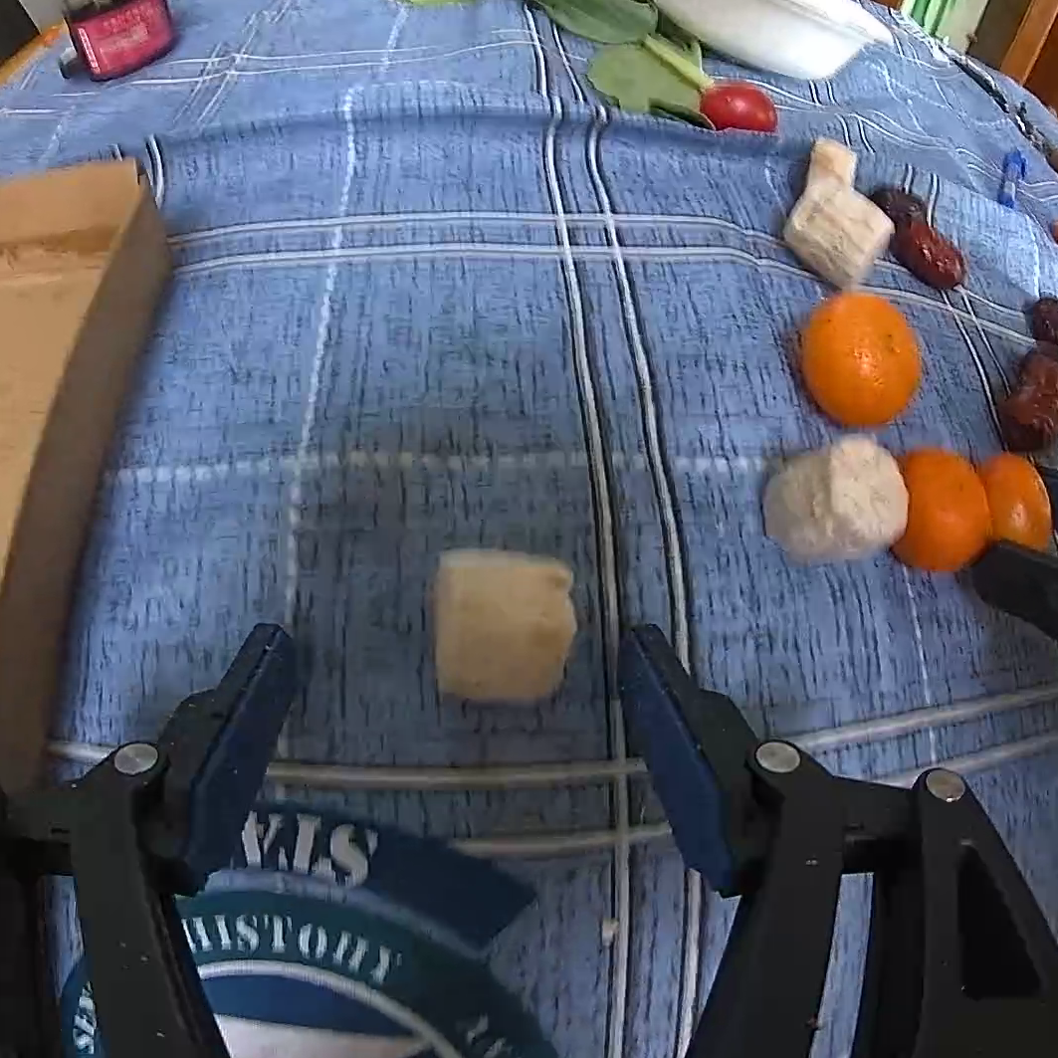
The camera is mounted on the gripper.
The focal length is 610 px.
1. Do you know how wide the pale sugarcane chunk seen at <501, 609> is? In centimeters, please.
about 2.4 cm
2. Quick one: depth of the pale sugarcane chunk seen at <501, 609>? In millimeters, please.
about 99 mm
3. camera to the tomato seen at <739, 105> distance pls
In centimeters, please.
about 18.3 cm
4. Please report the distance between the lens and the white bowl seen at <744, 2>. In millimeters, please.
about 194 mm
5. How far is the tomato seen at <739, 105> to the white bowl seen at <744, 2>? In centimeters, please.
about 8.1 cm
